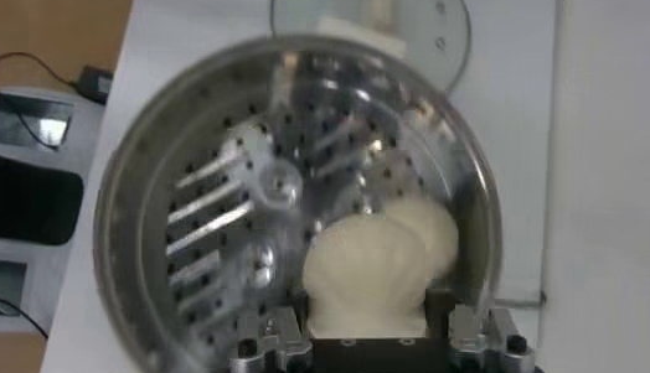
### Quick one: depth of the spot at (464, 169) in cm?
~33.5 cm

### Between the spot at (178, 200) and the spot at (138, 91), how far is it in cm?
~24.0 cm

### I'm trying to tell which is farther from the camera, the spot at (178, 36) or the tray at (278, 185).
the spot at (178, 36)

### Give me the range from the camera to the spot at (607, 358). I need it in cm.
~48.6 cm

